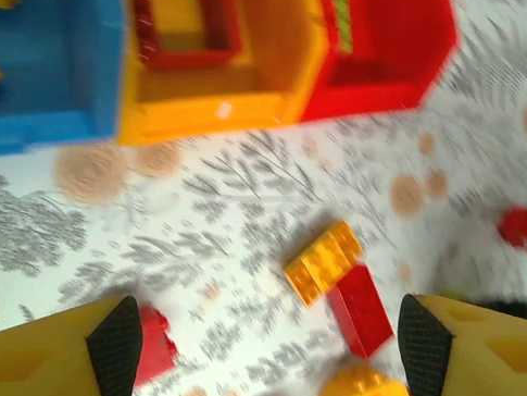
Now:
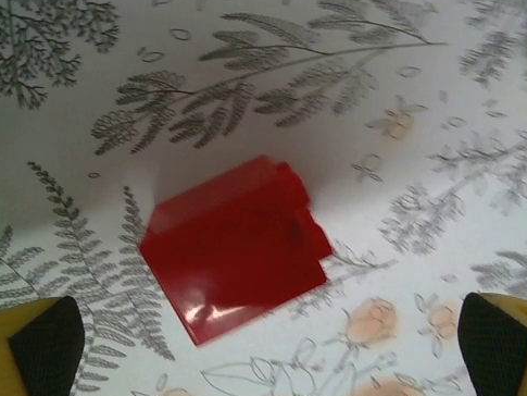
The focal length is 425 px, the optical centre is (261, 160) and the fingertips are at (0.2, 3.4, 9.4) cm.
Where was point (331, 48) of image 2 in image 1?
[183, 254]
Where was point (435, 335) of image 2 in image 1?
out of view
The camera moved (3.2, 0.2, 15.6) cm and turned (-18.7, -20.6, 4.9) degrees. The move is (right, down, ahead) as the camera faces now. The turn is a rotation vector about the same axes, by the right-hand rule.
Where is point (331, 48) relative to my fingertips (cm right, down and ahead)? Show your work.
Same point in image 1: (183, 254)
Lens distortion: small
Without the rotation = (183, 254) rotated by (18.7, 20.6, -4.9) degrees = (341, 112)
Parallax in y = 112 − 48 = 64 px
Pixels from centre = 112 − 160 = -48 px
Depth = (focal length × move down − pixels from centre × move ahead) / parallax = (425 × 0.2 − (-48) × 15.6) / 64 = (85 − (-748.8)) / 64 = 833.8 / 64 = 13.0 cm
Right of the camera = (x − centre x) × depth / focal length = (331 − 261) × 13.0 / 425 = 2.1 cm
Down from the camera = (y − centre y) × depth / focal length = (48 − 160) × 13.0 / 425 = -3.4 cm
Offset = (right, down, depth) − fingertips = (2.1, -3.4, 13.0) − (0.2, 3.4, 9.4) = (1.9, -6.8, 3.6) cm
Between the fingers? no
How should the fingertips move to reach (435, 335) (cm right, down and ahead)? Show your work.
Same point in image 1: out of view, so can't triangulate
Estimated depth ≈ 15.3 cm
Right of the camera = (x − centre x) × depth / focal length = (435 − 261) × 15.3 / 425 = 6.3 cm
Down from the camera = (y − centre y) × depth / focal length = (335 − 160) × 15.3 / 425 = 6.3 cm
Offset = (right, down, depth) − fingertips = (6.3, 6.3, 15.3) − (0.2, 3.4, 9.4) = (6.1, 2.9, 5.9) cm
Between the fingers? no
